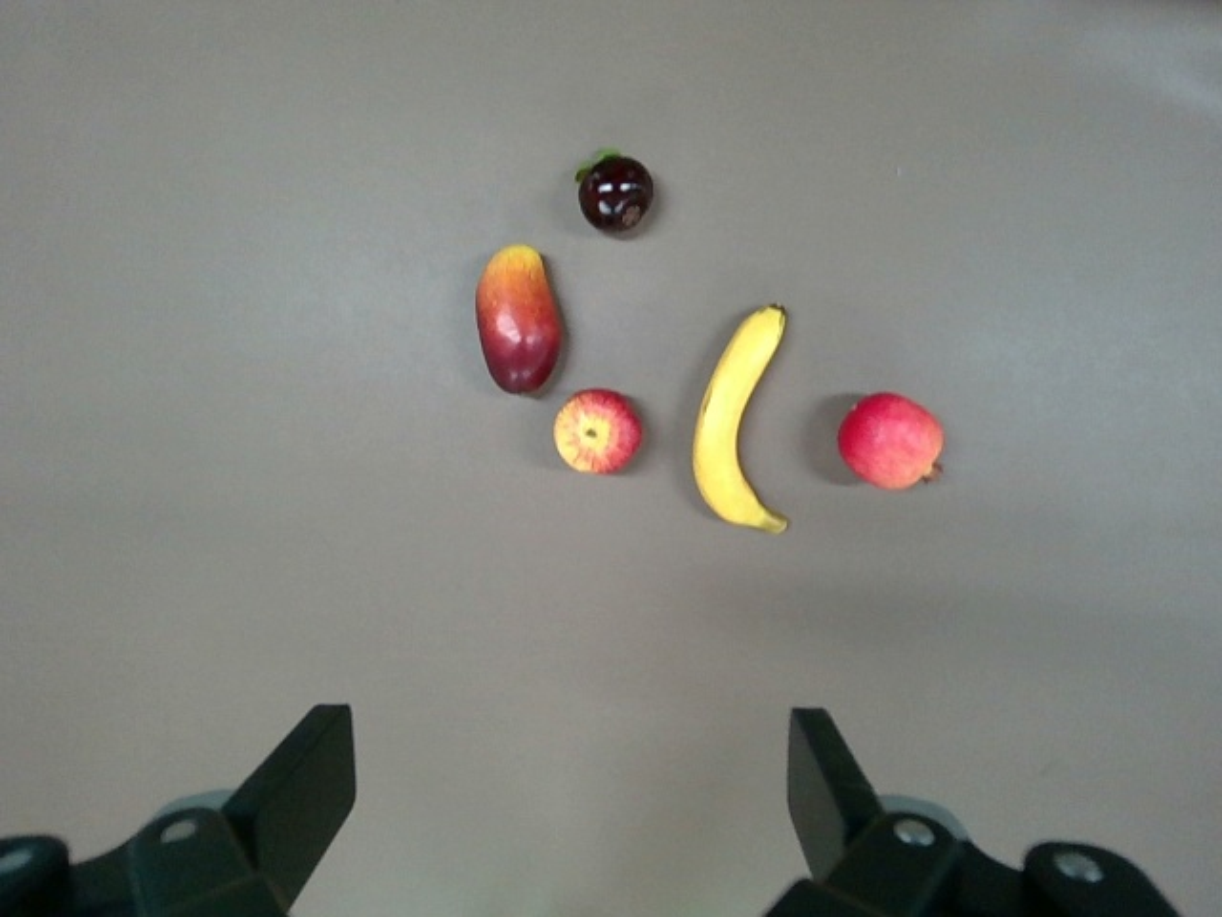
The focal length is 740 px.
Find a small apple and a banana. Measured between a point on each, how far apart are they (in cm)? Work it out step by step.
Small apple: at (598, 430), depth ≈ 59.1 cm
Banana: at (736, 419), depth ≈ 61.0 cm
Offset in the image plane ≈ 11.3 cm
Depth offset = 61.0 - 59.1 = 1.9 cm
Straight-line distance = sqrt(offset in the image plane^2 + depth offset^2) = sqrt(11.3^2 + 1.9^2) = 11.5 cm
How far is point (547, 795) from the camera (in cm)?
69.4
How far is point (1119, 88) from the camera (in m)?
0.589
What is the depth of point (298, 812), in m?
0.126
